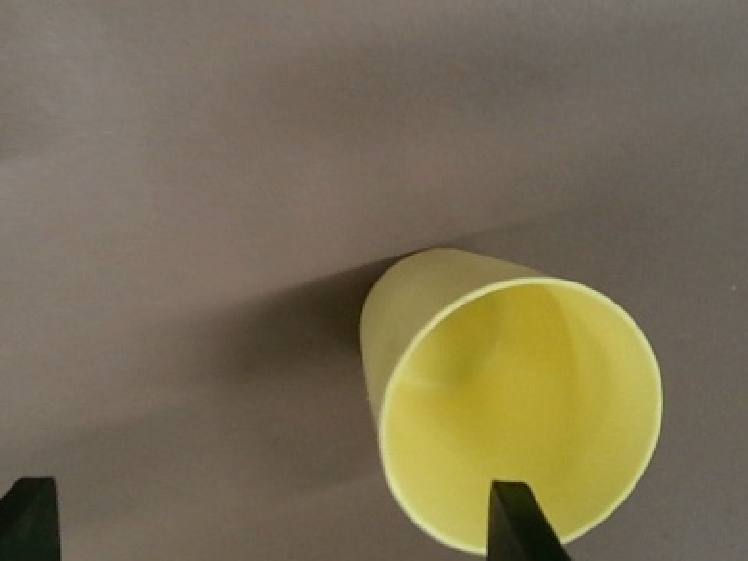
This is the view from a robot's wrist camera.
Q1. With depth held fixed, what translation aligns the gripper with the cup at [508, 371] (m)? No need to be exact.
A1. 0.08 to the right, then 0.01 up

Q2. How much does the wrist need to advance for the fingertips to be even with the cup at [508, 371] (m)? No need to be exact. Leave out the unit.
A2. 0.09

